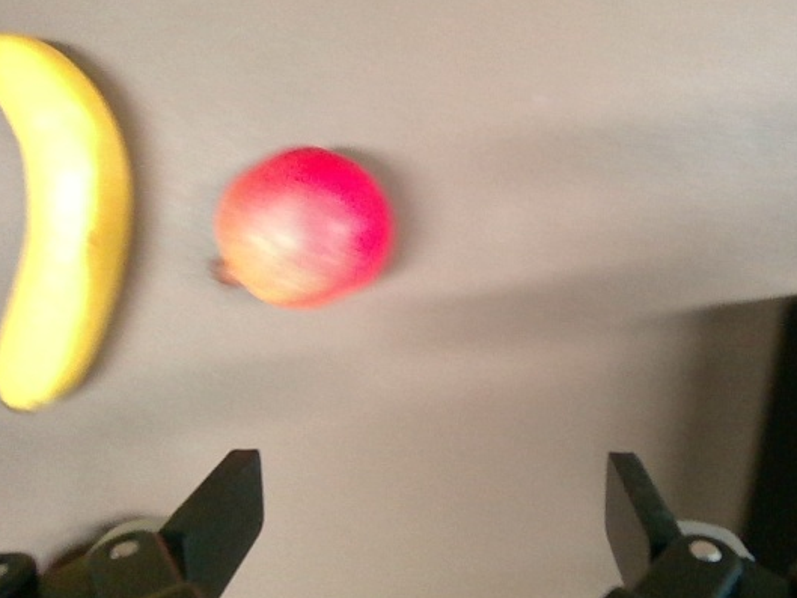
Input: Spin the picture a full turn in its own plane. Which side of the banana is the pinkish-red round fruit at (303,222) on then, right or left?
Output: Right.
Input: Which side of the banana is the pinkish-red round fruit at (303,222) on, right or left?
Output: Right.
